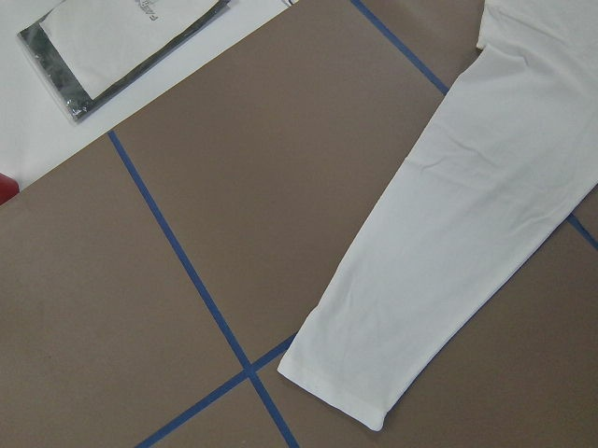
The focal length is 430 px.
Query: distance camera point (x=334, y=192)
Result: The camera is 54.8 cm from point (x=334, y=192).
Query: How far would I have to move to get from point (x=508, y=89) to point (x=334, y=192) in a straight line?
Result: Best guess: 25.5 cm.
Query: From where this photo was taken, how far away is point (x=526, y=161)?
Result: Approximately 51.7 cm.
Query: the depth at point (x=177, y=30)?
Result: Estimated at 79.8 cm.
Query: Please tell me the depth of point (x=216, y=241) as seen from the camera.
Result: Estimated at 55.6 cm.
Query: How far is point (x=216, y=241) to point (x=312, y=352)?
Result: roughly 18.4 cm
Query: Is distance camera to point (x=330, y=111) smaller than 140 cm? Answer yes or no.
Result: Yes
